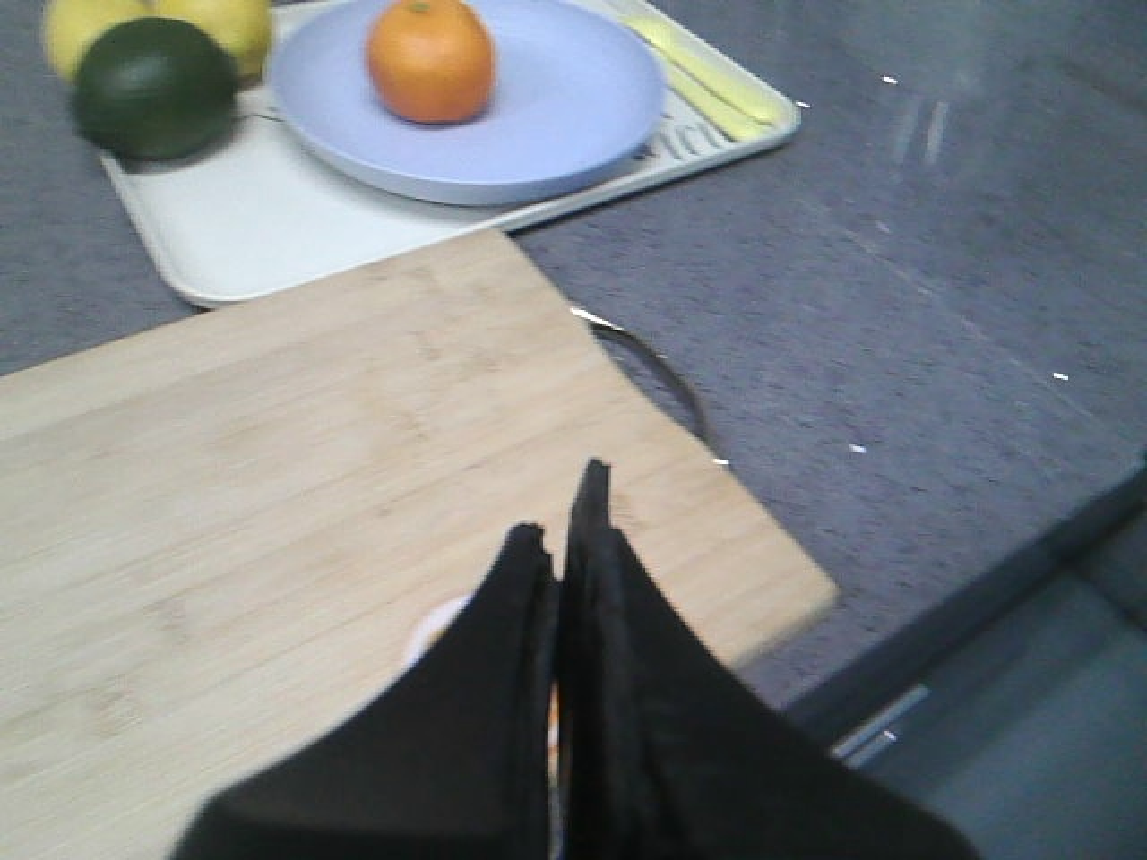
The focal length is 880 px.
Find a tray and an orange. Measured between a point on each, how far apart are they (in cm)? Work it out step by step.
Tray: pixel (244, 223), depth ≈ 44.7 cm
Orange: pixel (427, 45), depth ≈ 47.0 cm
Offset across the image ≈ 13.3 cm
Depth offset = 47.0 - 44.7 = 2.3 cm
Total distance = √(offset across the image² + depth offset²) = √(13.3² + 2.3²) = 13.5 cm
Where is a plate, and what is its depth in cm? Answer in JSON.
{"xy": [576, 106], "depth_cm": 54.9}
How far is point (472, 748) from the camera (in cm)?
6.7
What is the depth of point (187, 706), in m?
0.26
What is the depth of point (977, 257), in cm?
47.4
